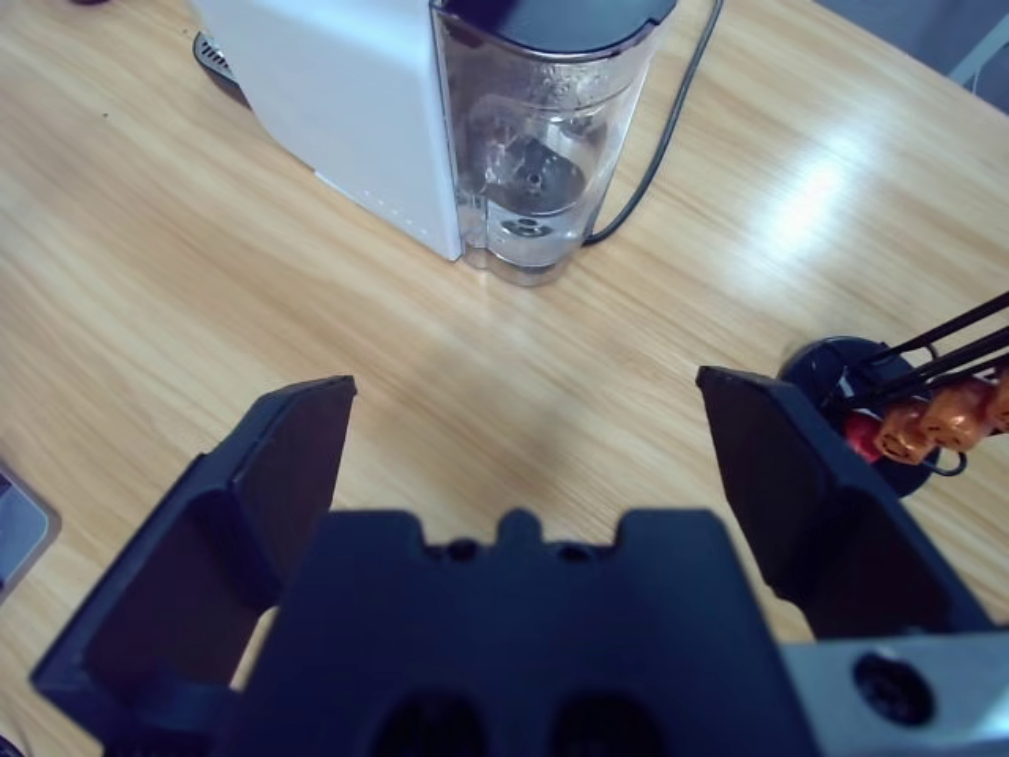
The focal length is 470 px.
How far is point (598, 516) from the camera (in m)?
0.288
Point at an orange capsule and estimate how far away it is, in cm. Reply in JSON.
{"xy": [902, 440], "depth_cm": 23.9}
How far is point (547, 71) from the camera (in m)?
0.169
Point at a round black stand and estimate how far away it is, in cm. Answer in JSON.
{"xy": [814, 369], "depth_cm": 31.0}
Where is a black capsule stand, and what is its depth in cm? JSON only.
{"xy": [845, 374], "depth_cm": 30.9}
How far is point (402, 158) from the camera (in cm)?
25.3
